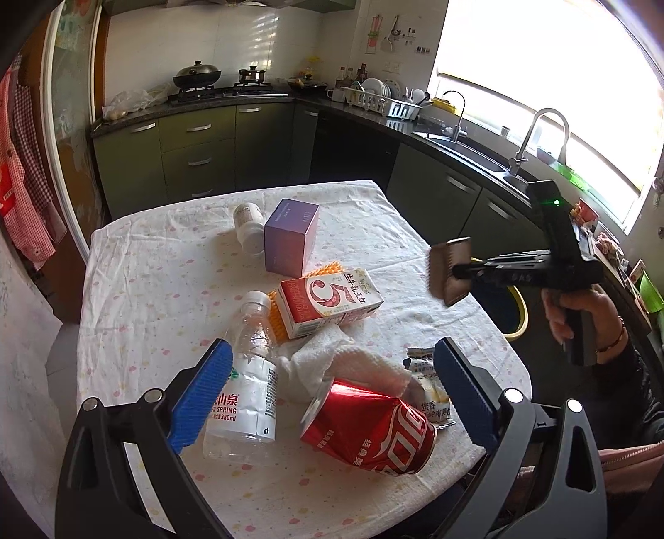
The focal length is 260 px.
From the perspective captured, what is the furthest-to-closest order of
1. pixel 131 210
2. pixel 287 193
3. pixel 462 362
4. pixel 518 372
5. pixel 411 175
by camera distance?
pixel 131 210 → pixel 411 175 → pixel 287 193 → pixel 518 372 → pixel 462 362

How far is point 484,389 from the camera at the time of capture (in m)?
0.07

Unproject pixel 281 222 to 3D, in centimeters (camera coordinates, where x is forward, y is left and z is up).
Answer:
(30.9, 6.0, 6.3)

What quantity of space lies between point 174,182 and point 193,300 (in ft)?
4.43

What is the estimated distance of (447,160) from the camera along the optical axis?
803 mm

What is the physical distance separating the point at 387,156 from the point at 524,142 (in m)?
0.68

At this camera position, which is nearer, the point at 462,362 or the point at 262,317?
the point at 462,362

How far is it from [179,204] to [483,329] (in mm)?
564

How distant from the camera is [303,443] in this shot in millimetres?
202

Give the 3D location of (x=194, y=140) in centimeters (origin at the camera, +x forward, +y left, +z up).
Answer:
(116.8, 77.7, 76.3)

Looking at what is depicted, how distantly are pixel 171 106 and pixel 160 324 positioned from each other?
1.42 m

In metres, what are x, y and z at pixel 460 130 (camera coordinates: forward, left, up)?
(1.074, -0.693, 0.762)

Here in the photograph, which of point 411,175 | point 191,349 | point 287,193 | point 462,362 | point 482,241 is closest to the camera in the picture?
point 462,362

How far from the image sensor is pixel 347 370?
22.3 cm

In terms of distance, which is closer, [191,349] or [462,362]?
[462,362]

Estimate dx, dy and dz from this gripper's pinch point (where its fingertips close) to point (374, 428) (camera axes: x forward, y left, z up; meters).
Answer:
(0.047, -0.036, -0.091)

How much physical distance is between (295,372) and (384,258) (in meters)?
0.27

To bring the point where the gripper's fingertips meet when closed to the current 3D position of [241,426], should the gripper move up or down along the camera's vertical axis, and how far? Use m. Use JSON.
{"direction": "down", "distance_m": 0.077}

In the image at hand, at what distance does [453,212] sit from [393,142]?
1.299ft

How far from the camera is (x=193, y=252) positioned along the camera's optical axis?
0.35 metres

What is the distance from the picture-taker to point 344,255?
403mm

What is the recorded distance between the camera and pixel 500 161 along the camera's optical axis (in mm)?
1029

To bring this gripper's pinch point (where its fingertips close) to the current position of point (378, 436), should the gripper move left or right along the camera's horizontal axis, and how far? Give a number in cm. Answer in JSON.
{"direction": "right", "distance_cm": 4.0}

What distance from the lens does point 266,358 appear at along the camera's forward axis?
205mm

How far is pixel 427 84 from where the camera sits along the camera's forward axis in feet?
3.81

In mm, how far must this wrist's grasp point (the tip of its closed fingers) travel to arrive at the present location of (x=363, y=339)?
179
